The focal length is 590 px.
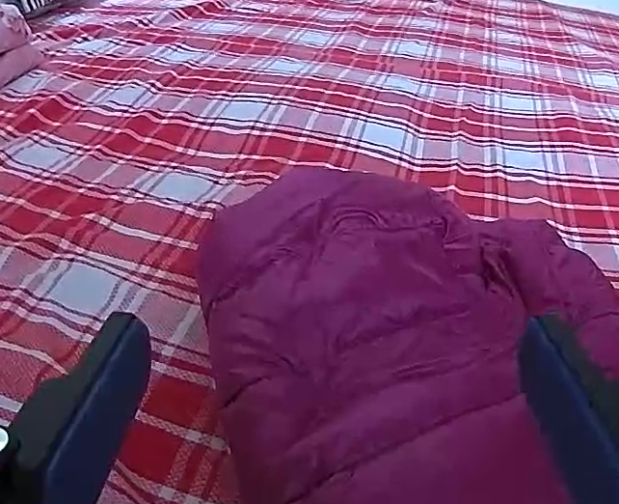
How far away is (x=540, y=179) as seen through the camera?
571 millimetres

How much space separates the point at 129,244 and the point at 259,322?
193mm

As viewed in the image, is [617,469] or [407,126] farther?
[407,126]

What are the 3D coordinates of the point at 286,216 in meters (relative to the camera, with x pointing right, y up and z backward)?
(-0.013, 0.020, -0.334)

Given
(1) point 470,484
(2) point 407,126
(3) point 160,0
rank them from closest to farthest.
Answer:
(1) point 470,484 → (2) point 407,126 → (3) point 160,0

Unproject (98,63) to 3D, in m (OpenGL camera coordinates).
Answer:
(-0.298, 0.255, -0.766)

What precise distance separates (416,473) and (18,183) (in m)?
0.441

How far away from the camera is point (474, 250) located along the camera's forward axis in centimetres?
34.1

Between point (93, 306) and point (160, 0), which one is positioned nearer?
point (93, 306)

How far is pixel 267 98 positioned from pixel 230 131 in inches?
3.45

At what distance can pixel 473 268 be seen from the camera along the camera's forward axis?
0.331m

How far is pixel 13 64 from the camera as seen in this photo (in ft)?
2.315

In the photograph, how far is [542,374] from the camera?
10.5 cm

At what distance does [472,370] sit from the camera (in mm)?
267

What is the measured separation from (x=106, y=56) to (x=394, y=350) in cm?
69.2

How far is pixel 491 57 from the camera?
0.879 m

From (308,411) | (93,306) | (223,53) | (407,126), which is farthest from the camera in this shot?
(223,53)

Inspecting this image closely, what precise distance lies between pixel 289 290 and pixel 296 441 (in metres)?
0.084

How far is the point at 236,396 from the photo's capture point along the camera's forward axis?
0.277m

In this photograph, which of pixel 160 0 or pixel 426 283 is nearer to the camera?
pixel 426 283

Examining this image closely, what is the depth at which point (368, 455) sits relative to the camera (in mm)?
237

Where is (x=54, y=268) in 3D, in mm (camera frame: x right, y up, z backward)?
(-189, -17, -415)

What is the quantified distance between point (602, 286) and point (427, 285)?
0.113 m
